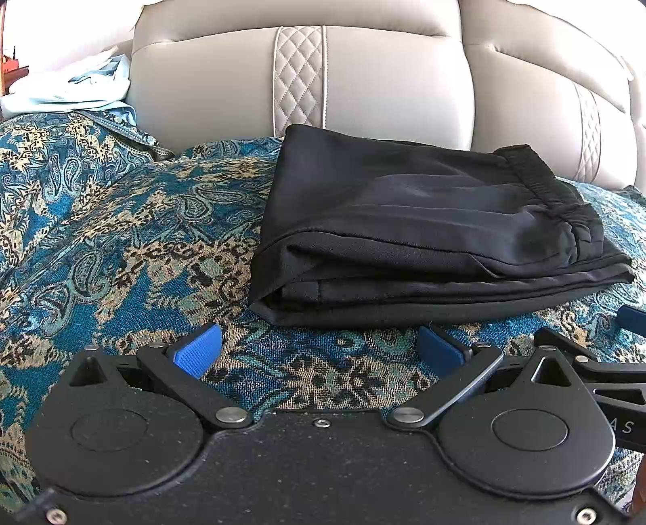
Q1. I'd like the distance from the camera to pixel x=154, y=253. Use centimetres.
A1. 20.4 centimeters

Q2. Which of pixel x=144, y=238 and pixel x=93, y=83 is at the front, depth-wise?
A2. Pixel x=144, y=238

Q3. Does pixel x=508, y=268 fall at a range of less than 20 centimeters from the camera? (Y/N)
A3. Y

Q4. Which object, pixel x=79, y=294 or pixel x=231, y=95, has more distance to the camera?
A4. Pixel x=231, y=95

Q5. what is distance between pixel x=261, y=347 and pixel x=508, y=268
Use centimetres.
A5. 15.0 centimeters

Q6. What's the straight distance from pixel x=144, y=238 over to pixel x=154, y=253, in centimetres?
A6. 2.9 centimeters

